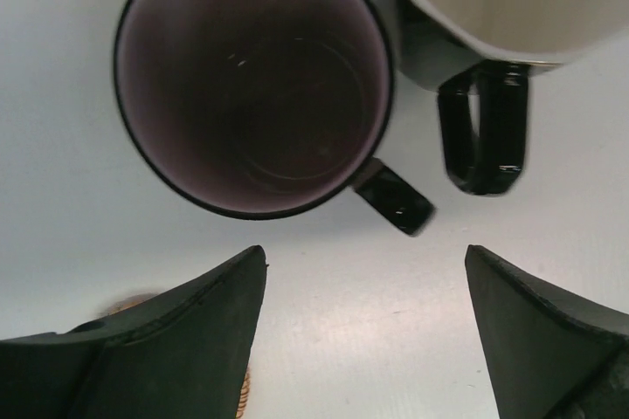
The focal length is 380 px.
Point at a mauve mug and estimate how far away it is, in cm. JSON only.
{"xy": [252, 78], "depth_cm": 19.3}
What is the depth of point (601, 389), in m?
0.06
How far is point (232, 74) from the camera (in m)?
0.18
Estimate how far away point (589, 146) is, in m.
0.21
